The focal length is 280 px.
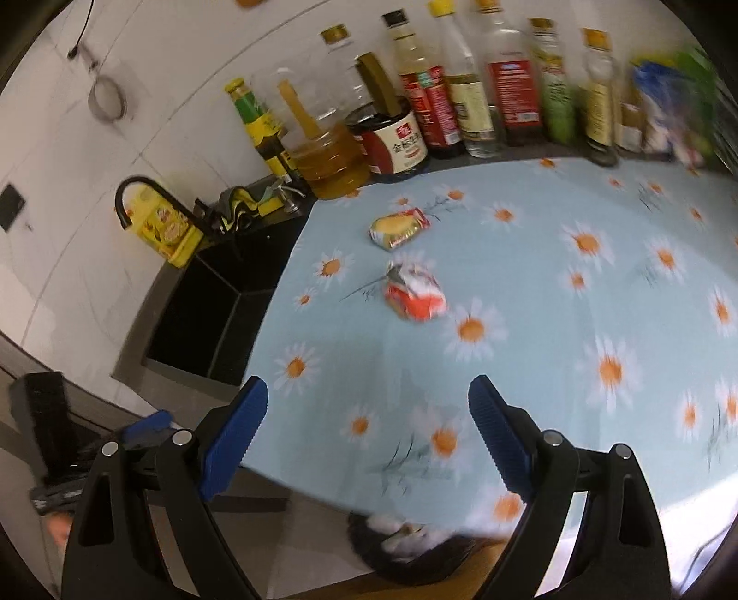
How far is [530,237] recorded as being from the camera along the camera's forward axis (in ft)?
0.838

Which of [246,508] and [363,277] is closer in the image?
[363,277]

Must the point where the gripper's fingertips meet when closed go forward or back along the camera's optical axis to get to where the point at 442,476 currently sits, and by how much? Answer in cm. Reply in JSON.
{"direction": "forward", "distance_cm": 5.4}

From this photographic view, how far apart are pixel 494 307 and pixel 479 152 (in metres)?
0.258

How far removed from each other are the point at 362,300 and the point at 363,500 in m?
0.200

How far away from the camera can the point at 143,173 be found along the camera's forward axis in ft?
1.773

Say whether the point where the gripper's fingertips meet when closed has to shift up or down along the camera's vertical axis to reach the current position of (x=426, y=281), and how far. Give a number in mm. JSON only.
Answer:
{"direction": "up", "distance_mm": 58}

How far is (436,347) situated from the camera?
24.3 centimetres

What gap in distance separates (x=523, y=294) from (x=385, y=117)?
0.941ft

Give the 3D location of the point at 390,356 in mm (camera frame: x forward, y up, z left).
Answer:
(258, -46, -23)

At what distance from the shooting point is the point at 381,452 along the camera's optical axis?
0.213 meters

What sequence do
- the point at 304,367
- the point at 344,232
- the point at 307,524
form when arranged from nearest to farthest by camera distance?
the point at 304,367, the point at 344,232, the point at 307,524

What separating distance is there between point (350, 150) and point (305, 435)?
39.8cm

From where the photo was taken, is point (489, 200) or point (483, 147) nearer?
point (489, 200)

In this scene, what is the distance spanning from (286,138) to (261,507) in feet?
4.022

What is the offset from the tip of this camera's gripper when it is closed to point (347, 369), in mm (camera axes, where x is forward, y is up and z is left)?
(140, -25, 19)

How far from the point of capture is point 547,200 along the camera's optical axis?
0.269m

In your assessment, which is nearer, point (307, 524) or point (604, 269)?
point (604, 269)

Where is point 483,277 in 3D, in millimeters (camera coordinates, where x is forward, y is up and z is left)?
(258, 28, -114)

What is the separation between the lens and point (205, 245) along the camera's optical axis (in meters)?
0.628

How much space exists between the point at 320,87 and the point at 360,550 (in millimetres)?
821

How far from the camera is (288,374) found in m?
0.297

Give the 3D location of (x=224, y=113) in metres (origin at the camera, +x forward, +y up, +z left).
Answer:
(0.423, 0.391, 0.286)

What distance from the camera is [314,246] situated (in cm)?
39.8

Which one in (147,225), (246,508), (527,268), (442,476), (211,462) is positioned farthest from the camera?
(246,508)

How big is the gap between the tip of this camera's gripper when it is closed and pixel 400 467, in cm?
11.9

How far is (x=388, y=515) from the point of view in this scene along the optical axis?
180mm
